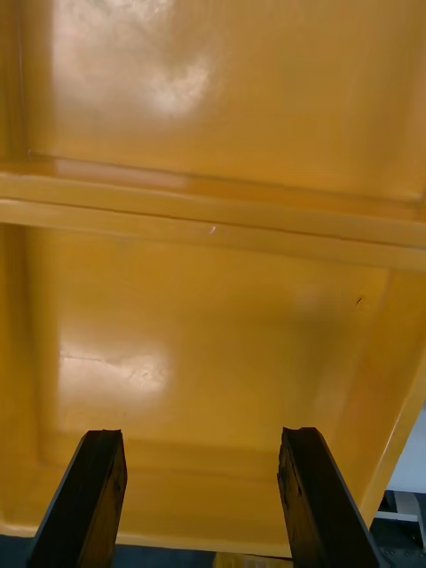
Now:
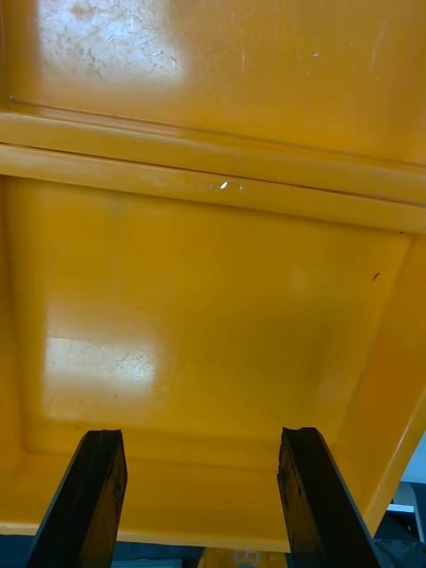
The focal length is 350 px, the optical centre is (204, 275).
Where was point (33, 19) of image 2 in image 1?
[50, 87]
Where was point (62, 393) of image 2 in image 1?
[75, 408]
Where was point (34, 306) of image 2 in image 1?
[50, 330]
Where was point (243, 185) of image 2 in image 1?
[230, 231]
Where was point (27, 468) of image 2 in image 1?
[43, 476]
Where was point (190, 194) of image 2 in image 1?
[185, 239]
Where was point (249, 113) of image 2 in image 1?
[239, 159]
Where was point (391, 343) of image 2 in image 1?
[376, 361]
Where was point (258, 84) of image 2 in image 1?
[246, 135]
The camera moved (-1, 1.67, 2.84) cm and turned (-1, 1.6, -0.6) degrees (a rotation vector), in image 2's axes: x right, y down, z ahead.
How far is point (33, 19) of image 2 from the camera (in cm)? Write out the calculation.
Same point in image 1: (50, 87)
Lens distortion: small
Without the rotation = (50, 87) rotated by (1, -1.6, 0.6) degrees = (39, 75)
Disparity in y = 75 − 19 = 56 px
Pixels from centre = 75 − 275 = -200 px
Depth = (focal length × move down − pixels from centre × move ahead) / disparity = (350 × 1.67 − (-200) × 2.84) / 56 = (584.5 − (-568)) / 56 = 1152.5 / 56 = 20.6 cm
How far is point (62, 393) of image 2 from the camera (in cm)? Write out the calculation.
Same point in image 1: (75, 408)
Lens distortion: small
Without the rotation = (75, 408) rotated by (1, -1.6, 0.6) degrees = (63, 401)
Disparity in y = 401 − 393 = 8 px, too small to triangulate
Depth ≈ 31.1 cm
